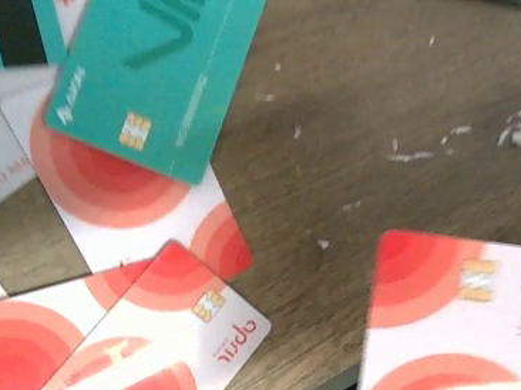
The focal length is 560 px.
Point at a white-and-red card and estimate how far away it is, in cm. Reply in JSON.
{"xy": [469, 315], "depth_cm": 14.9}
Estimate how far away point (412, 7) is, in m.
0.246
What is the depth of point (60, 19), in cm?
17.6
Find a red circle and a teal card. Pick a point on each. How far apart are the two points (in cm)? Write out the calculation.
Red circle: pixel (98, 187), depth ≈ 18.7 cm
Teal card: pixel (145, 87), depth ≈ 19.1 cm
Offset in the image plane ≈ 3.8 cm
Depth offset = 19.1 − 18.7 = 0.4 cm
Straight-line distance = √(offset in the image plane² + depth offset²) = √(3.8² + 0.4²) = 3.8 cm
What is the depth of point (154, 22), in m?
0.190
